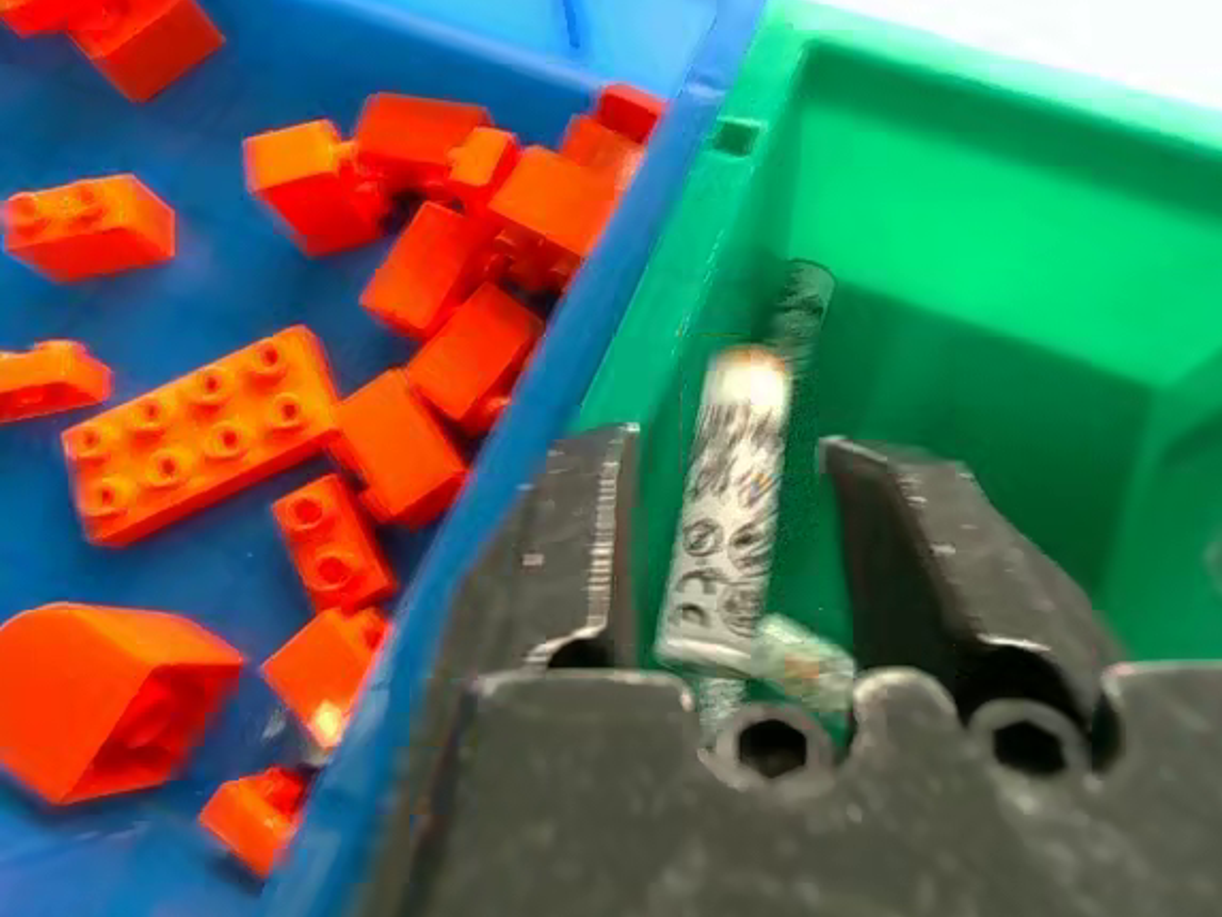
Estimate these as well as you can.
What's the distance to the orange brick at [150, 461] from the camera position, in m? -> 0.20 m
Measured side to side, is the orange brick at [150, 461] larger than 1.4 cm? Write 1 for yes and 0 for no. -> 1
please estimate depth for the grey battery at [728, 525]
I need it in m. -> 0.16 m
